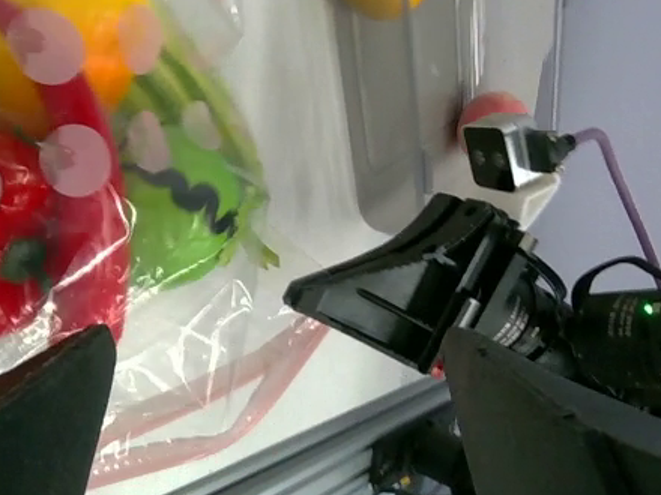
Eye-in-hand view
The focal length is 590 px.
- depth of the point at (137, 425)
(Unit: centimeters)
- about 39.2cm
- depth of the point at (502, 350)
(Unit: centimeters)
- about 12.8cm
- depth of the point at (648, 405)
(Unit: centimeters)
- about 35.3cm
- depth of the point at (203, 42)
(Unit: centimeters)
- about 37.8cm
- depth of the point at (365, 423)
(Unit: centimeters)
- about 64.1cm
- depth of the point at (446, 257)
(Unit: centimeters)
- about 32.5cm
